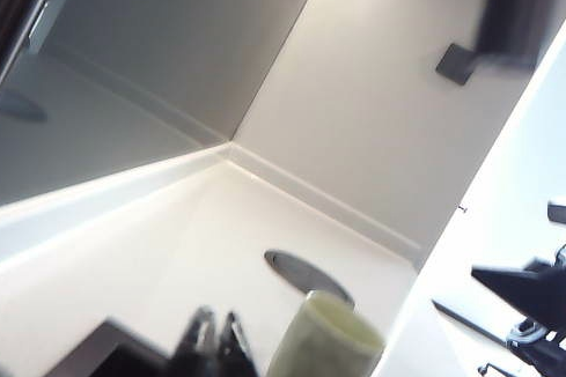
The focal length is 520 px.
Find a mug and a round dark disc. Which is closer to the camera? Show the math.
Mug: at (324, 350), depth ≈ 46.8 cm
Round dark disc: at (307, 275), depth ≈ 86.7 cm
Depths: 46.8 < 86.7
Closer to the camera: mug
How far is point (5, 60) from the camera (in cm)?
21.9
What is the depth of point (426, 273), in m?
1.345
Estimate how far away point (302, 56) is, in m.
1.399
